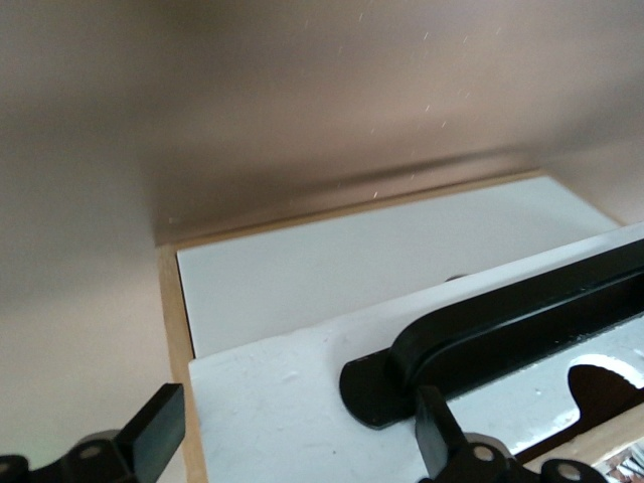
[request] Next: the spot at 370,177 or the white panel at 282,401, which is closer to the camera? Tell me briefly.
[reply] The white panel at 282,401 is nearer.
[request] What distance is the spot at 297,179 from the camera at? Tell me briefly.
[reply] 26.7 centimetres or so.
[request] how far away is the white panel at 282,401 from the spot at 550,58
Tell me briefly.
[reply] I'd say 30.3 centimetres.
